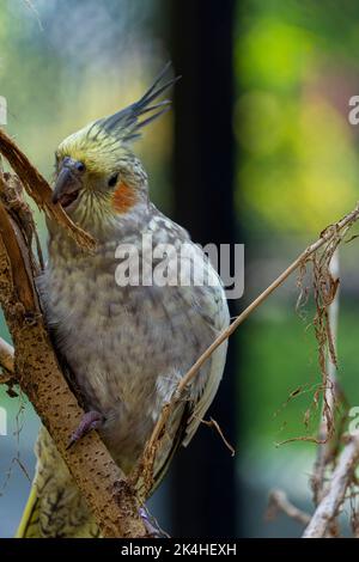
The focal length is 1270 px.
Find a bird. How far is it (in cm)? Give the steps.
Pixel: (121, 312)
Opposite edges: (96, 535), (168, 65)
Size in pixels = √((168 − 96)² + (535 − 65)²) = 475 px
True size ≈ 19.0 cm
Distance = focal length × true size ÷ size in pixels = 1270 × 19.0 ÷ 475 = 50.8 cm
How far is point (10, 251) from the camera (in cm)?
43.6
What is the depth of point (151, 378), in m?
0.51
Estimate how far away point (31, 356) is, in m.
0.45
